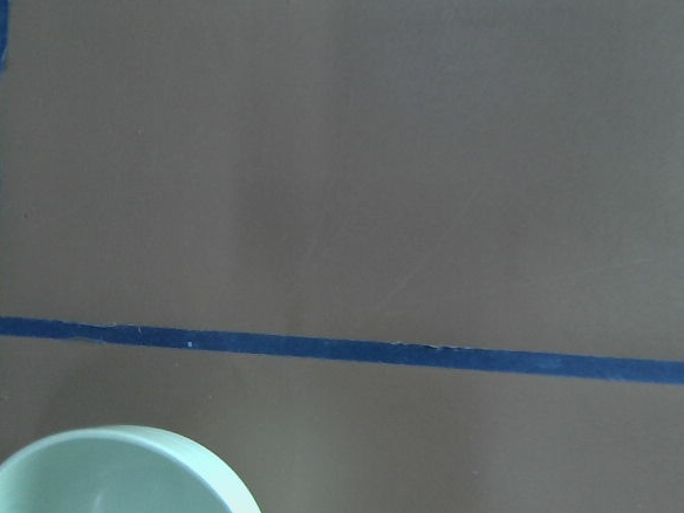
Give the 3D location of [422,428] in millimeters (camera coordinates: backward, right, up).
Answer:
(-248, 37, -79)

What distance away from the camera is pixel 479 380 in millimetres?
244

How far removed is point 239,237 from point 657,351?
0.20m

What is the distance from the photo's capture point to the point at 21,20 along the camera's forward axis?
0.931 feet

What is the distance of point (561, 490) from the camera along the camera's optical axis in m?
0.24

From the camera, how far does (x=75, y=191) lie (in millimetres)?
278

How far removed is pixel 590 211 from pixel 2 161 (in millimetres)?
291

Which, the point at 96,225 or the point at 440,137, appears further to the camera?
the point at 96,225

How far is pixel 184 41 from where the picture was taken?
0.27 meters

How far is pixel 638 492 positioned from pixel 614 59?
0.19m

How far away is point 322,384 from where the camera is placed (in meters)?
0.26

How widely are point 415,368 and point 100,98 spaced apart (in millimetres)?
205

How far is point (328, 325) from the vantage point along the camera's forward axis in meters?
0.26

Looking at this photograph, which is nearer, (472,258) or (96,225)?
(472,258)

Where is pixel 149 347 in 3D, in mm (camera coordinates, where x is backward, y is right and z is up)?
(-270, -96, -45)

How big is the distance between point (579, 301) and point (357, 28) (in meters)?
0.16

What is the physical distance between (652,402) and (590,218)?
0.276 feet

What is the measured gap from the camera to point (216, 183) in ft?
0.87

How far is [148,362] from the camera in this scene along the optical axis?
270mm

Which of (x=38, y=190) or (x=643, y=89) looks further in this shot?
(x=38, y=190)

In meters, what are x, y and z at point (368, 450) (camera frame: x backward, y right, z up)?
(-0.252, 0.012, -0.091)
